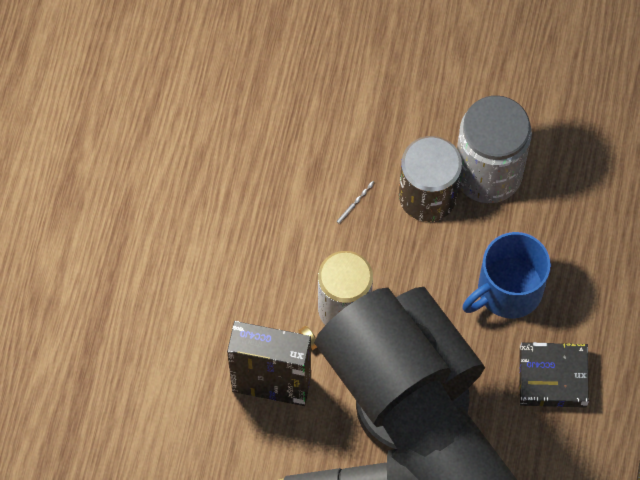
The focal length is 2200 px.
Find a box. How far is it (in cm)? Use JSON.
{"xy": [554, 374], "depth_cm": 268.2}
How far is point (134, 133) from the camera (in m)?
2.825
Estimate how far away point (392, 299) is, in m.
2.413
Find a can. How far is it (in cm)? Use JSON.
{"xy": [429, 178], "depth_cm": 268.3}
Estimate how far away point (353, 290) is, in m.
2.619
